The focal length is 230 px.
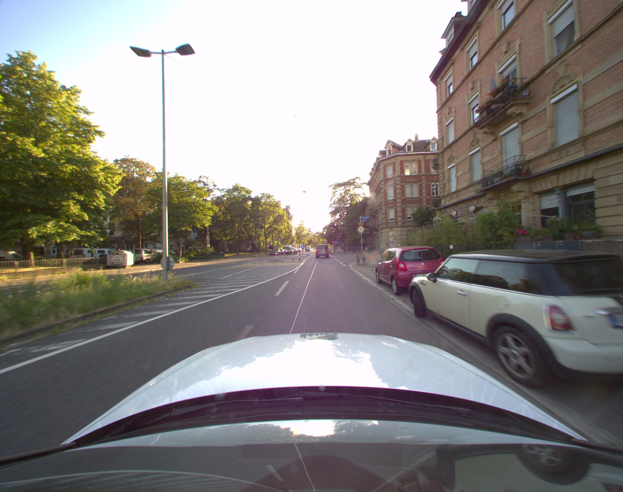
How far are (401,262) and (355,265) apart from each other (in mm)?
11315

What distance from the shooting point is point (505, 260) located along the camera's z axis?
2.98 meters

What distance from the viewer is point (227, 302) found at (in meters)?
6.46

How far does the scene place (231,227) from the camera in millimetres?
44205

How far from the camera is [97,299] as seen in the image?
5.66m

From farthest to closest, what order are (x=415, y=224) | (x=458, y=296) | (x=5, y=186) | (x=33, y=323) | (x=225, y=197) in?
(x=225, y=197) > (x=415, y=224) > (x=5, y=186) > (x=33, y=323) > (x=458, y=296)

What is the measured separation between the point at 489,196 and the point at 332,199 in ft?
155

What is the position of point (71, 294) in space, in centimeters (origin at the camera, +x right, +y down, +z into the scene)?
(-581, 117, 555)

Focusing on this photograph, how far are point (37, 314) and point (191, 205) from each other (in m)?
30.8

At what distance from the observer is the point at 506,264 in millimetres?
2930

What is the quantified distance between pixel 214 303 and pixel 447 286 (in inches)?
219

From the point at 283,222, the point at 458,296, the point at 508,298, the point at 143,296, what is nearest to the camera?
the point at 508,298

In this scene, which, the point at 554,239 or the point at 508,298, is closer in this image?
the point at 508,298

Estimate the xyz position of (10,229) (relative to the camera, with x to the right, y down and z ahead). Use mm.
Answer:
(-20904, -1046, 15961)

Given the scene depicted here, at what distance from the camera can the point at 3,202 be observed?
16.0 meters

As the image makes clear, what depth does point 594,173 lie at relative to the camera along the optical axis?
28.3 ft

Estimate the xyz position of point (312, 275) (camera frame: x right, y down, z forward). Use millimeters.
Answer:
(-175, 1593, 12094)

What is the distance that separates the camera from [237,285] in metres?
9.26

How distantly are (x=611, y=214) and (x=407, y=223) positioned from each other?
28733 mm

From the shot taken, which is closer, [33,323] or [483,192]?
[33,323]

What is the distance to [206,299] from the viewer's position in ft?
21.8

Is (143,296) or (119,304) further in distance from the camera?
(143,296)

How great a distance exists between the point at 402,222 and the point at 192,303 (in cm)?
3513
